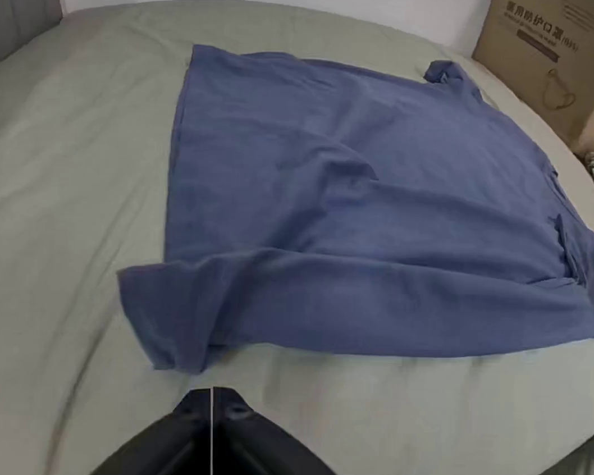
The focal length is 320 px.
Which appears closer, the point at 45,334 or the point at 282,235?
the point at 45,334

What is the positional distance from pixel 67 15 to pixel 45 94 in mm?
703

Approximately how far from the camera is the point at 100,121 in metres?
0.281

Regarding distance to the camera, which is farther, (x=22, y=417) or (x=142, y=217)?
(x=142, y=217)

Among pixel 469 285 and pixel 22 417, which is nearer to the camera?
pixel 22 417

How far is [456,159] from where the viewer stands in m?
0.385

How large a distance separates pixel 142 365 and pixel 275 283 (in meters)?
0.090

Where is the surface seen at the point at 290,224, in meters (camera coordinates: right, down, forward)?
(-0.005, -0.010, 0.236)

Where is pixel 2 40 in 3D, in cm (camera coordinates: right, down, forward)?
(-58.0, -45.7, 38.9)

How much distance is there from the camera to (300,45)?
0.551 meters

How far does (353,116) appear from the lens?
1.256 ft

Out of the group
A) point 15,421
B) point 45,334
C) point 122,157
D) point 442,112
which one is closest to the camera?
point 15,421

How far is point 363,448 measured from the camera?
149 millimetres

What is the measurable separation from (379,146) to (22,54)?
0.709 meters

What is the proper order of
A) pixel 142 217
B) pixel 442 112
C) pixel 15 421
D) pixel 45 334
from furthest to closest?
pixel 442 112
pixel 142 217
pixel 45 334
pixel 15 421

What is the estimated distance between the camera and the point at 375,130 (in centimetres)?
37.1

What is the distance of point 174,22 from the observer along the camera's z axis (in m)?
0.571

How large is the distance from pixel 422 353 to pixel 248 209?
159mm

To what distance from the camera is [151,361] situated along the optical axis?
14.9 cm

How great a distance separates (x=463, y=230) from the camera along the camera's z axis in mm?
283

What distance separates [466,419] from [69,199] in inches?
13.05

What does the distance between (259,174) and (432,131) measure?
0.944 ft

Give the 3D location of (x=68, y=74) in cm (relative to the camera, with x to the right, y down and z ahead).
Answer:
(-32.2, -25.9, 35.3)
